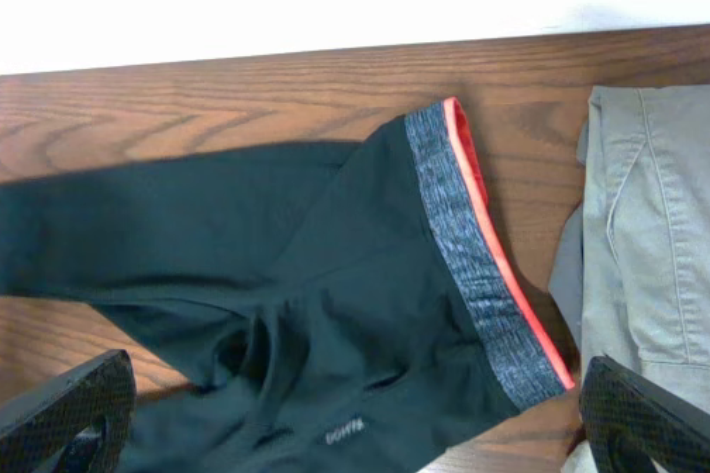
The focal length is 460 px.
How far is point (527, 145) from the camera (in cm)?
39.0
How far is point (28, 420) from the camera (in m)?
0.07
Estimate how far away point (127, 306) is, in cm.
46.0
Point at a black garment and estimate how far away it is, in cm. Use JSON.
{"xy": [279, 261], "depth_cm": 42.6}
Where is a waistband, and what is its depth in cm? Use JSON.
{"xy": [523, 356], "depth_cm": 33.8}
